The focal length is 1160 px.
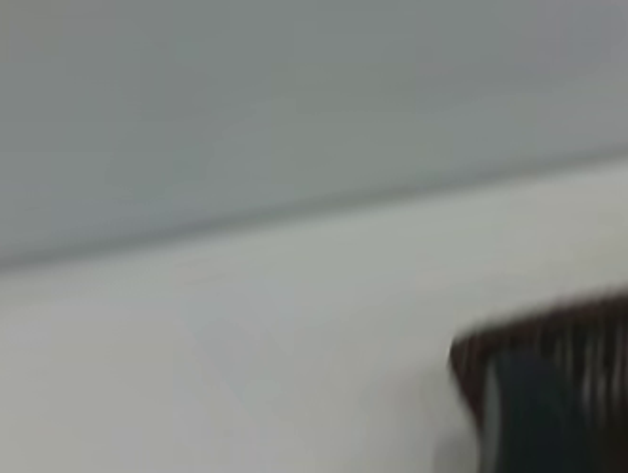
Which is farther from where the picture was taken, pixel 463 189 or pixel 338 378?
pixel 463 189

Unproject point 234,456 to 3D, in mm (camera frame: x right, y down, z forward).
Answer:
(-51, 140, 750)

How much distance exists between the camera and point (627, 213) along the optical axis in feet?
3.036

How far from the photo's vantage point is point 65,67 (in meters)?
0.814

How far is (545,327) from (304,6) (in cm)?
29.5

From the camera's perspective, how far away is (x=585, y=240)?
2.958 feet

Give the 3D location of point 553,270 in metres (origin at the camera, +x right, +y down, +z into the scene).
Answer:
(0.179, 0.025, 0.875)

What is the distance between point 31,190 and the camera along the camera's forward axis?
87.5 cm

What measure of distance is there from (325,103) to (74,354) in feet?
0.862

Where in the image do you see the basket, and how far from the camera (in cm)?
(598, 354), 70.5 cm

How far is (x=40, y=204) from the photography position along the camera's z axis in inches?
34.84

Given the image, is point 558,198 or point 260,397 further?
point 558,198

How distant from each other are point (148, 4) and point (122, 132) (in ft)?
0.357

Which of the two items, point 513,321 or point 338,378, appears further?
point 338,378

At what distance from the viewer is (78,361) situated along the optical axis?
828mm

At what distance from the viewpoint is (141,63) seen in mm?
826

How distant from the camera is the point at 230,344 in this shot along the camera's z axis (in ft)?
2.729

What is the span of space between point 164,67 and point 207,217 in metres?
0.148
